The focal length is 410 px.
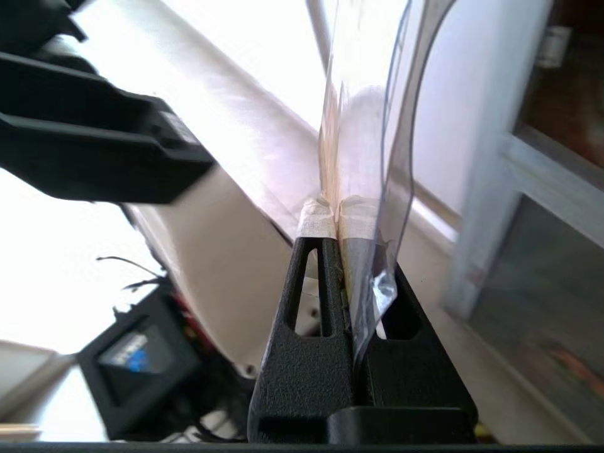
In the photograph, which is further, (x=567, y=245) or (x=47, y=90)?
(x=567, y=245)

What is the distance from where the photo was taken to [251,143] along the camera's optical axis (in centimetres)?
189.5

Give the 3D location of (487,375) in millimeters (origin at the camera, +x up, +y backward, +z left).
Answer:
(-434, -1180, -540)

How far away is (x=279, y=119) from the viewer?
1892 millimetres

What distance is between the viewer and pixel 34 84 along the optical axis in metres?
0.242

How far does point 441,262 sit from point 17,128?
4.332 ft

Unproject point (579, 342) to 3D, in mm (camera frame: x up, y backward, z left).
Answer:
(-175, -608, -417)

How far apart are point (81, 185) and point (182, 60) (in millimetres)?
2391

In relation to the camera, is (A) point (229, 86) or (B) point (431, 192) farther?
(A) point (229, 86)

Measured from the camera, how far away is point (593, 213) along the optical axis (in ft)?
1.269

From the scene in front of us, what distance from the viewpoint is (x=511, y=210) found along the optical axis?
0.499 meters

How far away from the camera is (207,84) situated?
2.186 m

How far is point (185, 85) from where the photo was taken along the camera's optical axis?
225.6cm

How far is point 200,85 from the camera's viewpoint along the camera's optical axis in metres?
2.204

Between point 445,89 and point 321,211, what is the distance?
0.785 meters

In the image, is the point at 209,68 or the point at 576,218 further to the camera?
the point at 209,68

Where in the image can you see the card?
[360,125]

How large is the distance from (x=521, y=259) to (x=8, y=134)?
592 mm
